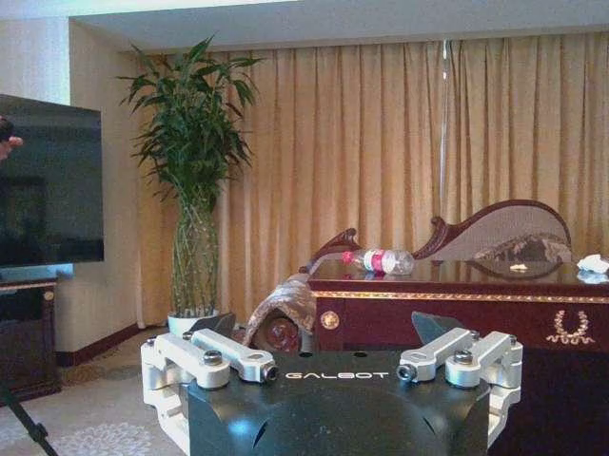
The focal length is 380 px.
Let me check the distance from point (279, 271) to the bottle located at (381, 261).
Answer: About 2.16 meters.
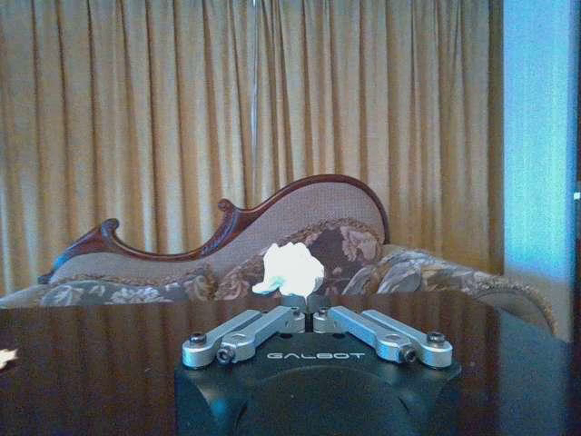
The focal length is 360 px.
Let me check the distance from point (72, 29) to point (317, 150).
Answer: About 1.67 meters.
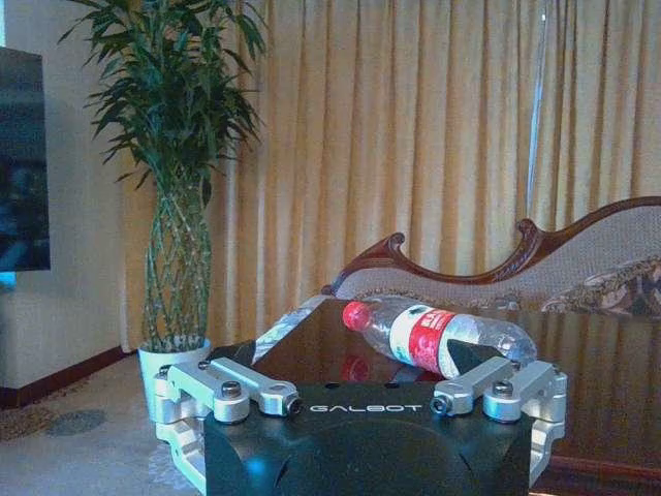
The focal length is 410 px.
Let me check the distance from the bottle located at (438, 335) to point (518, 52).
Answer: About 2.35 meters.
